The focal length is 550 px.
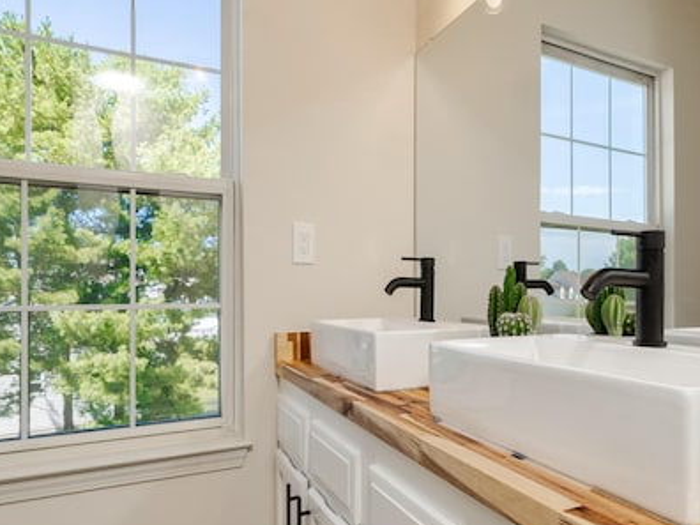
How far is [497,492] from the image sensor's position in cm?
59

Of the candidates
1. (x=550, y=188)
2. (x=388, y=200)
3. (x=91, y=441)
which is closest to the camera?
(x=550, y=188)

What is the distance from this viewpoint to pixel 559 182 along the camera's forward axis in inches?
51.5

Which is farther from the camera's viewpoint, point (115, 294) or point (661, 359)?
point (115, 294)

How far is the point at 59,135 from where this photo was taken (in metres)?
1.64

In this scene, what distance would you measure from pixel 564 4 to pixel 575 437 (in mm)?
1104

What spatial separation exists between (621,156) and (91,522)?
1.64 metres

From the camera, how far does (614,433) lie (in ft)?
1.75

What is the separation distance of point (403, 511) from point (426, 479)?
7 centimetres

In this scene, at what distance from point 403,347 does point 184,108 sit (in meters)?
1.07

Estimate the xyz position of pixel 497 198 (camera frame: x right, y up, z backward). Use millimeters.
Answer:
(424, 179, -1523)

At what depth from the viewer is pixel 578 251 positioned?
1.24 m

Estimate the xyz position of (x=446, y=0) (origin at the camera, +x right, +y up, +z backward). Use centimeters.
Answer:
(32, 84, -178)

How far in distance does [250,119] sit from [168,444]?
993 millimetres

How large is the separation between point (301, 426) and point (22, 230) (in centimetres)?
90

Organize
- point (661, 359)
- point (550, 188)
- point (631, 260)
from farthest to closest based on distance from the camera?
point (550, 188), point (631, 260), point (661, 359)

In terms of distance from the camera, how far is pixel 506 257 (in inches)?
58.0

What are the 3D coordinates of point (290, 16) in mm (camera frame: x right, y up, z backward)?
(-173, 766, -1797)

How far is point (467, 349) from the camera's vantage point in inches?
32.0

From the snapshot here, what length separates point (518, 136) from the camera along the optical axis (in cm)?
144

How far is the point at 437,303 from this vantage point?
5.77 feet

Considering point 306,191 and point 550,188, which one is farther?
point 306,191

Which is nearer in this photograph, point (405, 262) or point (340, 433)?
point (340, 433)
